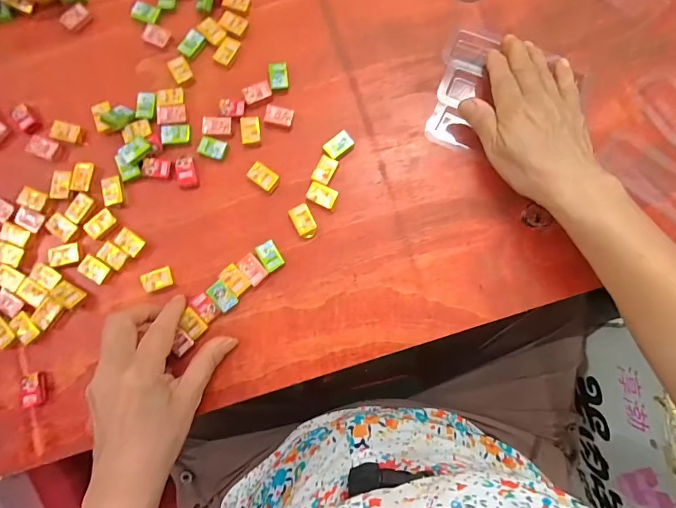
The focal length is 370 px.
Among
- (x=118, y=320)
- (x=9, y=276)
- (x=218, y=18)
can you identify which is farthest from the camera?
(x=218, y=18)

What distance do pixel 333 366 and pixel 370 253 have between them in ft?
0.339

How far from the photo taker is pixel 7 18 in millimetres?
364

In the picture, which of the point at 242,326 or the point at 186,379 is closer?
the point at 186,379

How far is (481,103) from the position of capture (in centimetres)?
31.8

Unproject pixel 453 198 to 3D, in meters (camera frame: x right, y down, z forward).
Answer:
(0.105, -0.050, 0.337)

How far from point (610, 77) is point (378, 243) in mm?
273

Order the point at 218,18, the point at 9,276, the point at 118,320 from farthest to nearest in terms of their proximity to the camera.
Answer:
the point at 218,18, the point at 9,276, the point at 118,320

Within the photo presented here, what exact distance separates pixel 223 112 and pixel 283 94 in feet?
0.193

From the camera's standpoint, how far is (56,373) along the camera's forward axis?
0.314 meters

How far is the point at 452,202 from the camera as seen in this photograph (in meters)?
0.336

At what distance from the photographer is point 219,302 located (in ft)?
1.041

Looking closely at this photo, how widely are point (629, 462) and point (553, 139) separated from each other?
37.7 centimetres

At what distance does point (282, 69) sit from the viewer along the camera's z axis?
0.349 metres

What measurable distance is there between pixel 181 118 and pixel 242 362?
0.227 metres

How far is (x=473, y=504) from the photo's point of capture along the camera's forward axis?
221mm

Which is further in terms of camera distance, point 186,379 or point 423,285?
point 423,285

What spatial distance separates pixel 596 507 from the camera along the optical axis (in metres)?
0.497

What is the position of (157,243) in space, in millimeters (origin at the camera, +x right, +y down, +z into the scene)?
(-160, -9, 331)

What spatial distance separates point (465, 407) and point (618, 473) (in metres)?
0.202

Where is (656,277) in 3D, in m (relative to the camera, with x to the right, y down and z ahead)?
(0.219, 0.016, 0.255)

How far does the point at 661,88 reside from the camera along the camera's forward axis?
34.6 centimetres

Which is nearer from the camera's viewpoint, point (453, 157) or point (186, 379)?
point (186, 379)
